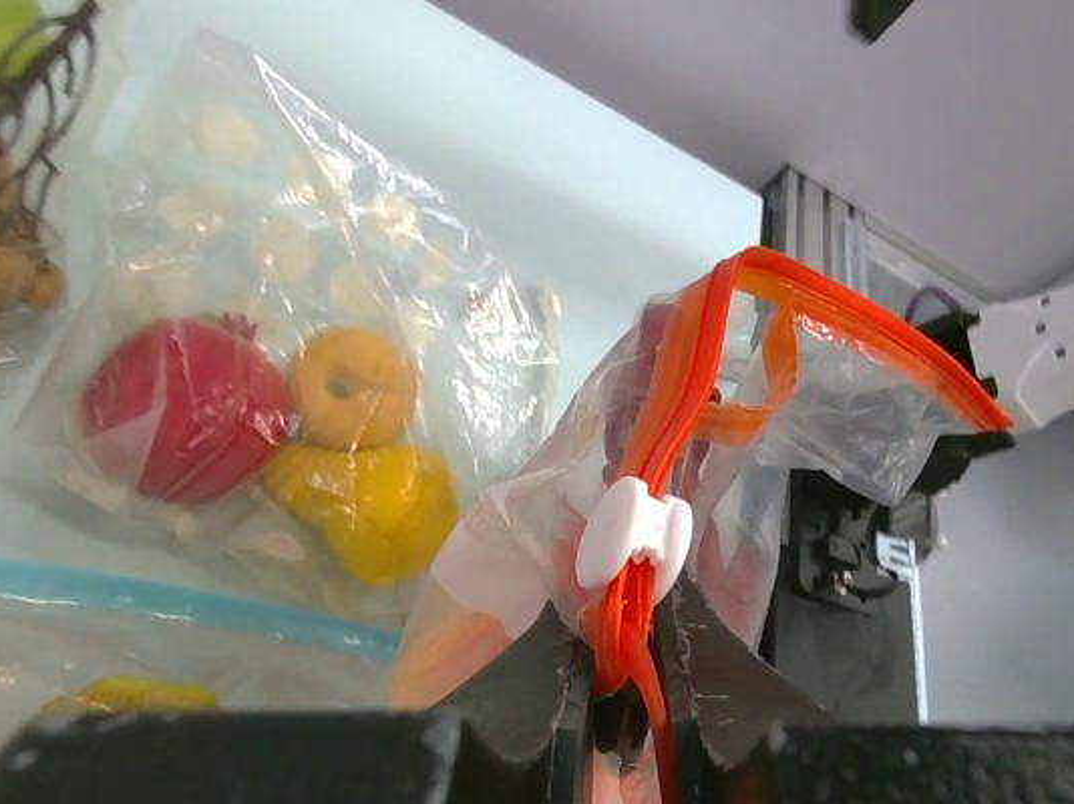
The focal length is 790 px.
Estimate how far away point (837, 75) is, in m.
0.632
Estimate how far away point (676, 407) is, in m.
0.121
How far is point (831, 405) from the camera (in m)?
0.197
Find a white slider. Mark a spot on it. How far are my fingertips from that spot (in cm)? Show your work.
Where the fingertips would meet: pixel (627, 565), depth ≈ 14.9 cm
White slider: pixel (634, 531), depth ≈ 10.2 cm
Ahead = object depth - fingertip depth = 10.2 - 14.9 = -4.7 cm
Right of the fingertips ≈ 0.2 cm
Down from the fingertips ≈ -1.0 cm
Total distance = sqrt(ahead^2 + right^2 + down^2) = sqrt((-4.7)^2 + 0.2^2 + (-1.0)^2) = 4.8 cm
